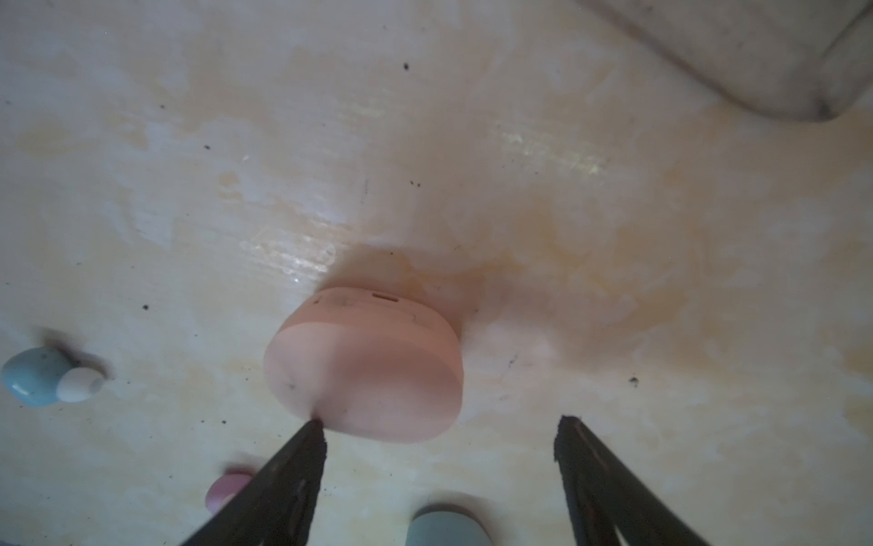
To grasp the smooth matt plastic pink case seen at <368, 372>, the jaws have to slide left.
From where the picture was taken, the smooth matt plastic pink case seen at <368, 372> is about 9 cm away.
